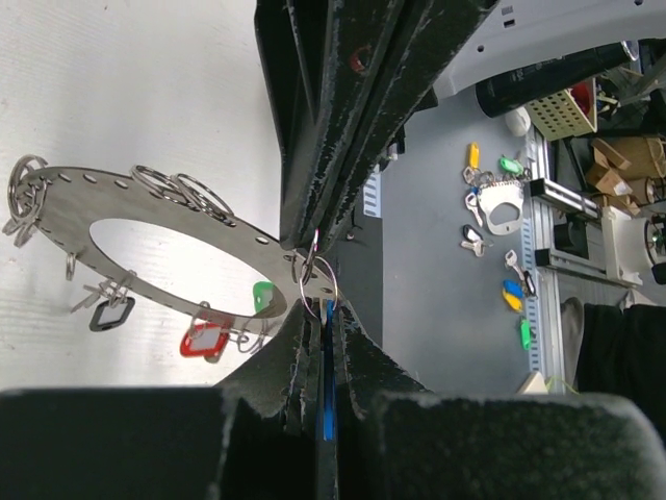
Input: Check whether the distance from the camera to the spot at pixel <190, 319> exceeds 20cm. True or false?
Output: True.
Input: the spot at pixel <238, 450> vs the spot at pixel <375, 100>, which is further away
Output: The spot at pixel <375, 100>, it's more distant.
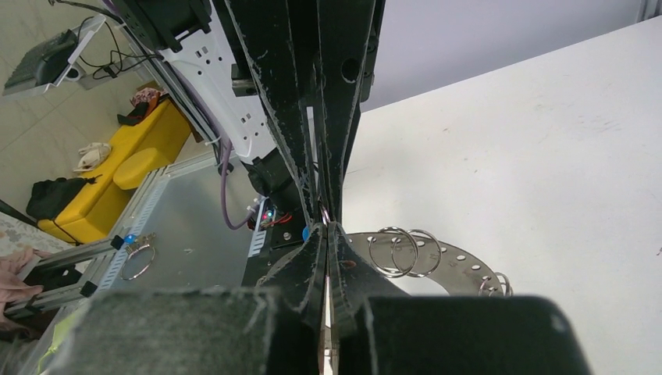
Input: Check whether the distance from the camera to the spot at pixel <345, 116> exceeds 7.5cm. True or false?
Output: True.
Input: the spot at pixel <48, 266> vs the spot at pixel <231, 138>, which is further away
Output: The spot at pixel <48, 266>, it's more distant.
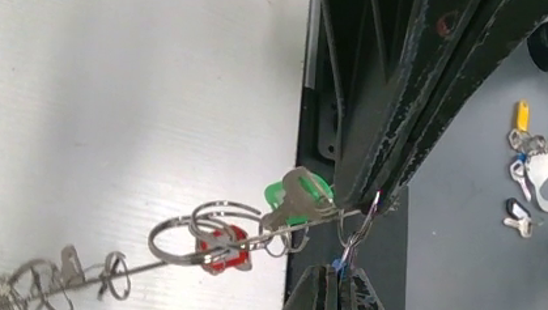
Input: Check whether the distance from the camera to the spot at pixel <41, 132> exceeds 50cm. True or false?
Output: False.
Input: the spot at pixel <83, 243> vs the spot at pixel <485, 105>, which is further away
Output: The spot at pixel <485, 105>, it's more distant.
